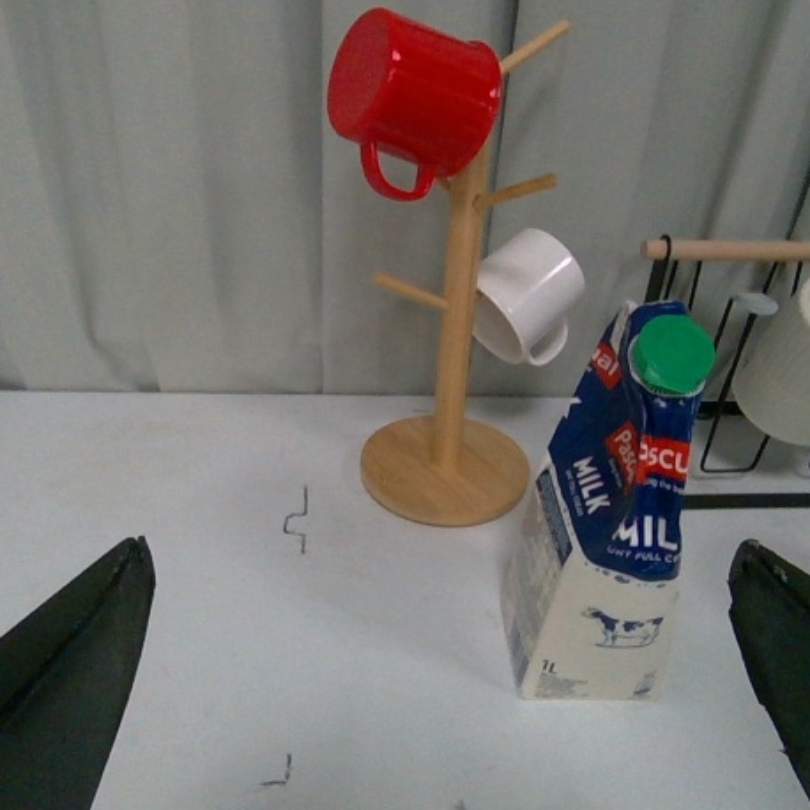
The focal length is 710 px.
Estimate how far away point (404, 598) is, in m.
0.430
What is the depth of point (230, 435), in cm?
57.5
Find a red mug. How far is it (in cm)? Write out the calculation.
Position in the image: (412, 89)
Edges: (378, 192), (435, 30)
Span in pixels = √((435 - 378)² + (192 - 30)²) = 172 px
Real span ≈ 8.3 cm
Depth = focal length × real span / span in pixels = 710 × 8.3 / 172 = 34.3 cm
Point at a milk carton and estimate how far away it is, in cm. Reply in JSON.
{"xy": [589, 589], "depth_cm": 31.2}
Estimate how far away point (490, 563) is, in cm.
45.9
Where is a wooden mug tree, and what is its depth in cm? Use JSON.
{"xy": [444, 469], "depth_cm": 51.8}
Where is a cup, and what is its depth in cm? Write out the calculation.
Position in the image: (531, 280)
Edges: (503, 360), (547, 233)
Span in pixels = √((547 - 503)² + (360 - 233)²) = 134 px
Real span ≈ 9.2 cm
Depth = focal length × real span / span in pixels = 710 × 9.2 / 134 = 48.7 cm
